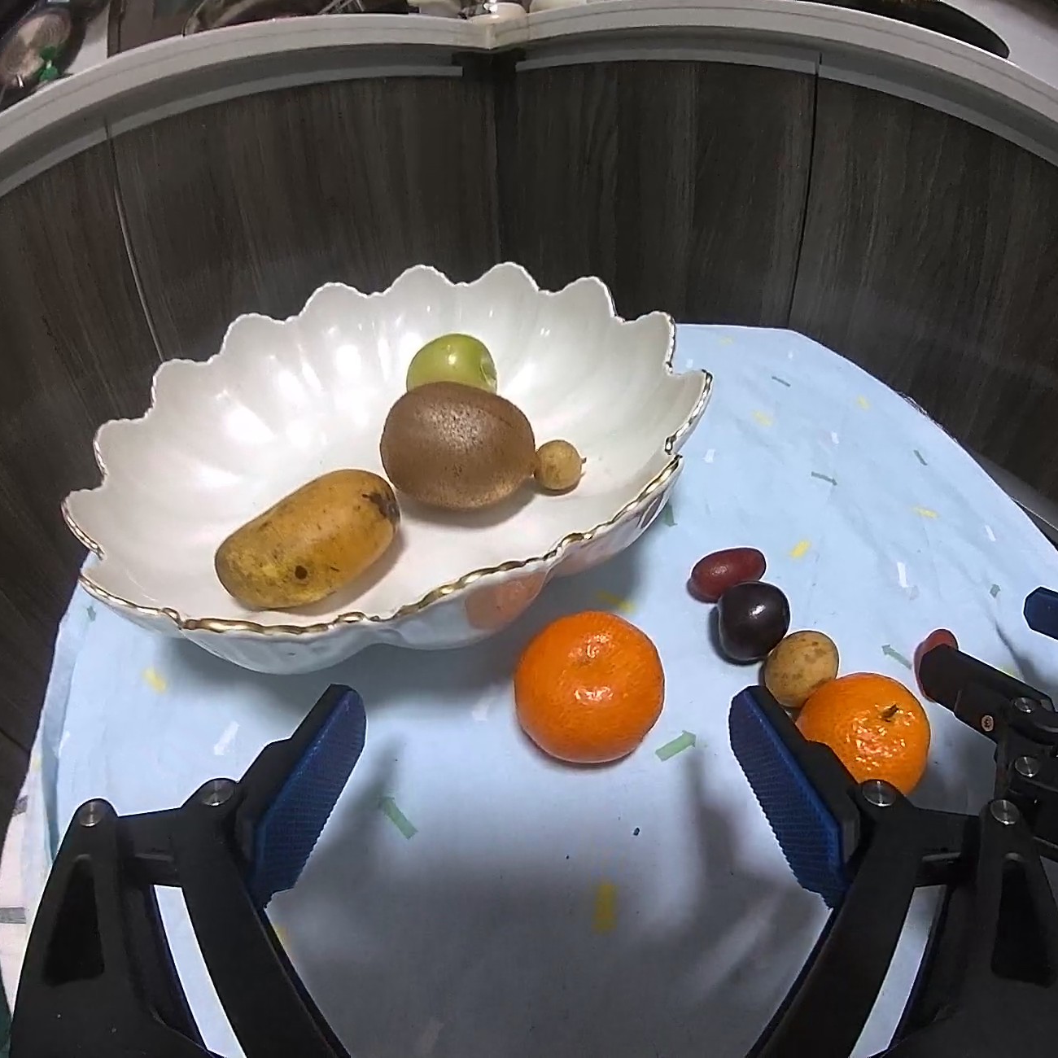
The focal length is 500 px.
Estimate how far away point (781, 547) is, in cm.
20.6
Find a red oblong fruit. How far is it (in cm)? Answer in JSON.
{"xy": [727, 572], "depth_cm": 18.1}
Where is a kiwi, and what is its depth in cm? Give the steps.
Location: (457, 446)
Opposite edges: (384, 427), (534, 472)
Size in pixels = sqrt((534 - 384)^2 + (472 - 427)^2) = 157 px
True size ≈ 6.2 cm
Distance from the camera = focal length * true size / size in pixels = 500 * 6.2 / 157 = 19.7 cm
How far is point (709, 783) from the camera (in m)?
0.14
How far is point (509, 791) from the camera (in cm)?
13.9
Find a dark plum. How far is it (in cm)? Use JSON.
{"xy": [752, 623], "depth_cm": 15.8}
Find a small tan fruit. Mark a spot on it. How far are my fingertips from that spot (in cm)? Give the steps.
Where the fingertips would meet: pixel (544, 683), depth ≈ 13.1 cm
Small tan fruit: pixel (557, 465), depth ≈ 20.8 cm
Ahead = object depth - fingertip depth = 20.8 - 13.1 = 7.7 cm
Right of the fingertips ≈ 0.5 cm
Down from the fingertips ≈ -7.2 cm
Total distance = sqrt(ahead^2 + right^2 + down^2) = sqrt(7.7^2 + 0.5^2 + (-7.2)^2) = 10.6 cm
